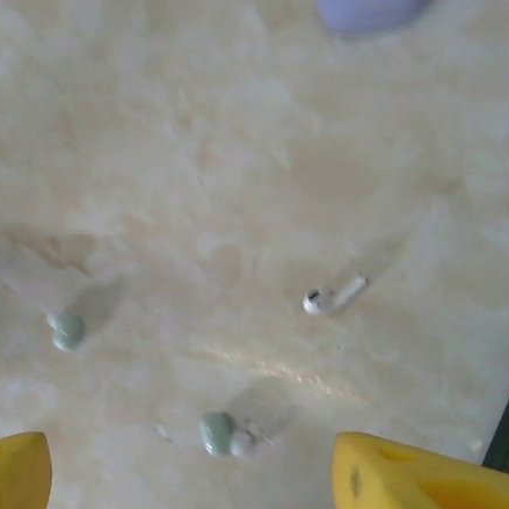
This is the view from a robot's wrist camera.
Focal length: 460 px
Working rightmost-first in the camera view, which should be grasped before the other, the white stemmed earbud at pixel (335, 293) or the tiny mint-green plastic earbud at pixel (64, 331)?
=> the white stemmed earbud
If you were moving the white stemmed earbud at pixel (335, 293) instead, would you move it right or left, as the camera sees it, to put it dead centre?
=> left
